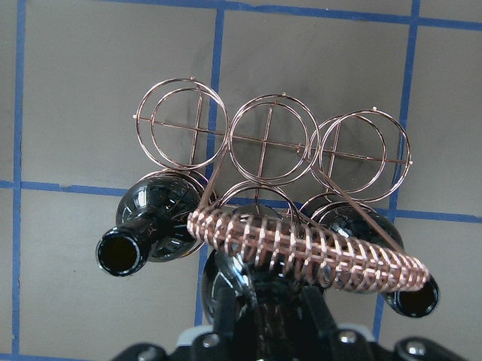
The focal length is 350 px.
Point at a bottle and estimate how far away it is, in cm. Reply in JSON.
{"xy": [149, 232], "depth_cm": 21.1}
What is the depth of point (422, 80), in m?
0.427
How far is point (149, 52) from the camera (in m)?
0.425
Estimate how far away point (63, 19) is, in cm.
42.1
